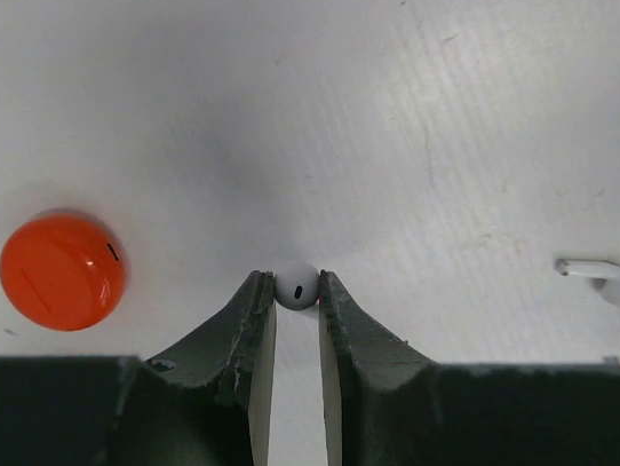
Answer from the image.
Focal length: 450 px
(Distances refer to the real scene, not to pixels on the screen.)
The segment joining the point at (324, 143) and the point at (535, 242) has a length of 92mm.
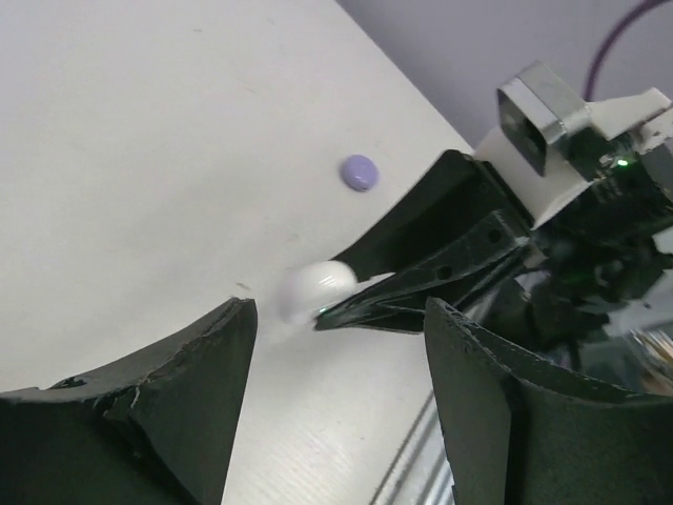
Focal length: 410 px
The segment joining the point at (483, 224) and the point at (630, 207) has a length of 98mm.
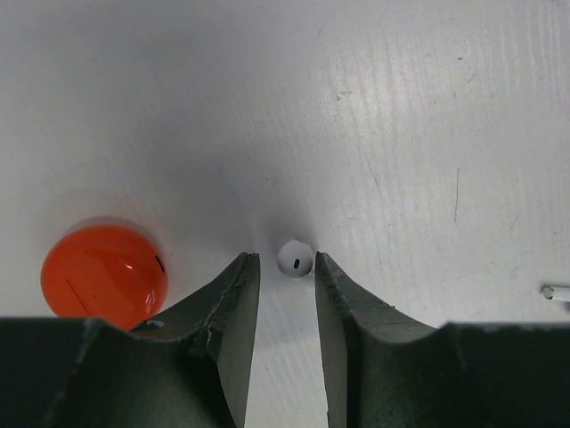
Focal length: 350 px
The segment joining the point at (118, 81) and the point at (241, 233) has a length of 75mm.
